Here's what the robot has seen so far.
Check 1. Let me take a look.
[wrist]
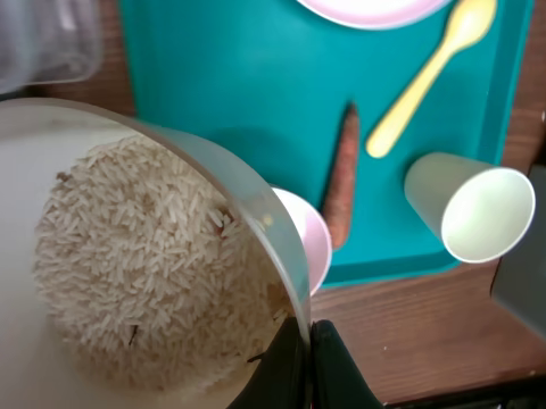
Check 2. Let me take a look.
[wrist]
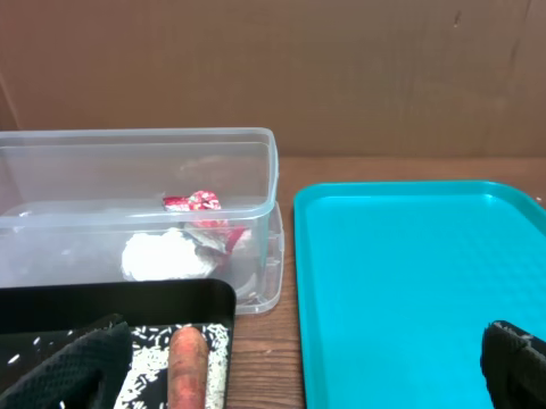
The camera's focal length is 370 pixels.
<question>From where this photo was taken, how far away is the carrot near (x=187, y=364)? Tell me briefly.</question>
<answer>About 25.0 cm.</answer>
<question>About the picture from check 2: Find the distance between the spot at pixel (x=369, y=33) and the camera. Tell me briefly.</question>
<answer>Estimated at 51.6 cm.</answer>
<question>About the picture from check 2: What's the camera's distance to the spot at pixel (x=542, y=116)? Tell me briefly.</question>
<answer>Roughly 55.9 cm.</answer>
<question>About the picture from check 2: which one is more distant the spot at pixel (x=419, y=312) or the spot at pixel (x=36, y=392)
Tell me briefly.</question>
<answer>The spot at pixel (x=419, y=312) is further.</answer>
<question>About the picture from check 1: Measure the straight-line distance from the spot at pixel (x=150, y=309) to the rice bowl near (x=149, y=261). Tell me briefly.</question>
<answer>It comes to 1.8 cm.</answer>
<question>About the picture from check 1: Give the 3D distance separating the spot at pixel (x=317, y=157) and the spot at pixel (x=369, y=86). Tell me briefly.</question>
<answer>Around 7.0 cm.</answer>
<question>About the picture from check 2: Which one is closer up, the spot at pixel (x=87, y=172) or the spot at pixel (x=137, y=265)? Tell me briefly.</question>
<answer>Pretty sure it's the spot at pixel (x=137, y=265).</answer>
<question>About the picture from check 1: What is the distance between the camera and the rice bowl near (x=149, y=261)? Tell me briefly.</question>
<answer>I'd say 13.1 cm.</answer>
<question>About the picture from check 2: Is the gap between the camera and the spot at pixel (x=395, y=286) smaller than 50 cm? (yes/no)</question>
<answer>Yes</answer>
